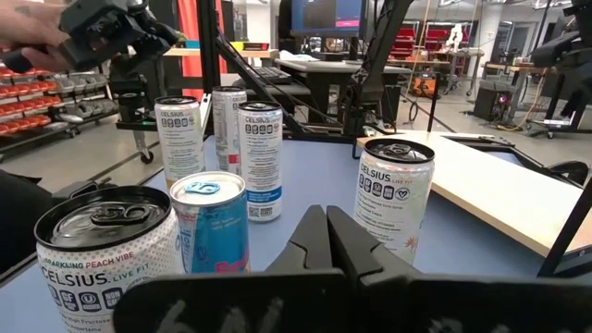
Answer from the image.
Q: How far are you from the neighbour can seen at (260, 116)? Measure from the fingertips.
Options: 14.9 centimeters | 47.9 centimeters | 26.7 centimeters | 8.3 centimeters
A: 26.7 centimeters
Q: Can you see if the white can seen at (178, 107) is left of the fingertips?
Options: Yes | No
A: Yes
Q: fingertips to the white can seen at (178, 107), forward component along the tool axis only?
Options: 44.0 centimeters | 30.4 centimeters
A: 30.4 centimeters
